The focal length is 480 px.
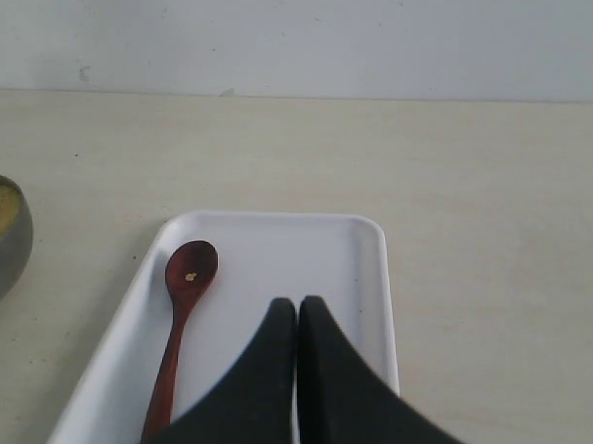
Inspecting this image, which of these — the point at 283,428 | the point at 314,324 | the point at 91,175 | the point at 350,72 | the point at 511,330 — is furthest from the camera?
the point at 350,72

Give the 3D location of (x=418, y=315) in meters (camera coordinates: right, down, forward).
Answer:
(0.088, 0.067, 0.351)

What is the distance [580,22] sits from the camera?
550 millimetres

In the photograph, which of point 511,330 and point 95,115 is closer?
point 511,330

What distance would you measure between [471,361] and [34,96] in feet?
2.267

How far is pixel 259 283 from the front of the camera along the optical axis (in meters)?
0.381

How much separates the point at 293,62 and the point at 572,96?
0.359 metres

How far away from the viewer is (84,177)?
0.519 metres

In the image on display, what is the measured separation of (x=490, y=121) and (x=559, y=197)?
0.164m

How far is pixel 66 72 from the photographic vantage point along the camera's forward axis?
696 mm

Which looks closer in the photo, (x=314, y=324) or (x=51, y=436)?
(x=314, y=324)

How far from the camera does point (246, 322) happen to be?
0.351m

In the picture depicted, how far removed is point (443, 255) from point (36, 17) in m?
0.611

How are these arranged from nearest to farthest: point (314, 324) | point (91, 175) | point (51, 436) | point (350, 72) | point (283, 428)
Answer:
1. point (283, 428)
2. point (314, 324)
3. point (51, 436)
4. point (91, 175)
5. point (350, 72)

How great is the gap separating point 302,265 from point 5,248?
213 mm

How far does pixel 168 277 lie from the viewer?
377mm

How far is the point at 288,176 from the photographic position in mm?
506

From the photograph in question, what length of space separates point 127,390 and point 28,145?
0.398 m

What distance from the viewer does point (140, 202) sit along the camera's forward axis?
478 mm

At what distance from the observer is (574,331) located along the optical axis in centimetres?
33.5

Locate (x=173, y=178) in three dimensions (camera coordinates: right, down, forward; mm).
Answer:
(-131, -47, 512)

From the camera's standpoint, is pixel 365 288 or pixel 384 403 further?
pixel 365 288

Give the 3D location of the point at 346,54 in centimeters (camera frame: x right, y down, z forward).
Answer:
(6.5, -21.9, 61.8)
